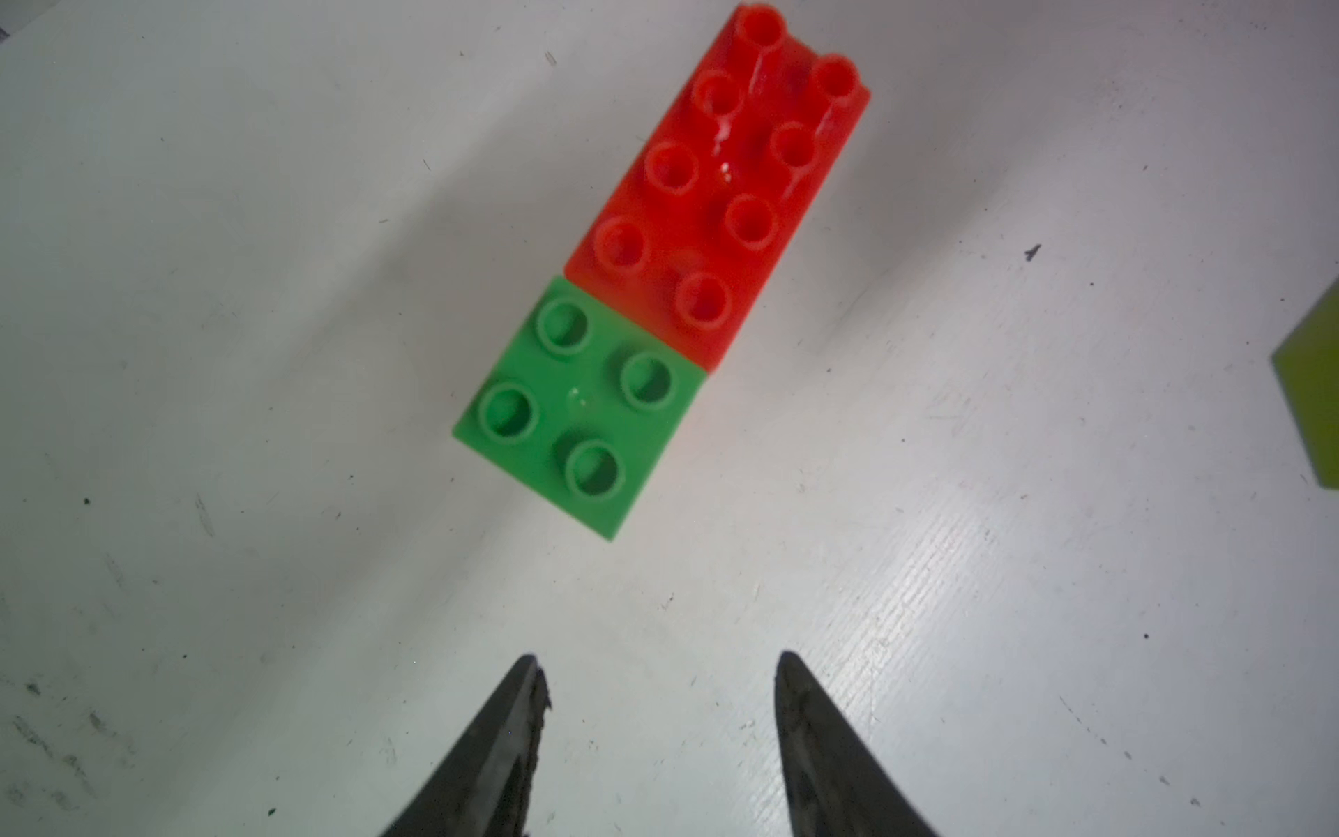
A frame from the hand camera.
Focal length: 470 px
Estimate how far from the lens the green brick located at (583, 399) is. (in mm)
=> The green brick located at (583, 399) is at a depth of 77 mm.
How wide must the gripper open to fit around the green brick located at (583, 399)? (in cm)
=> The true width of the green brick located at (583, 399) is 3.0 cm.
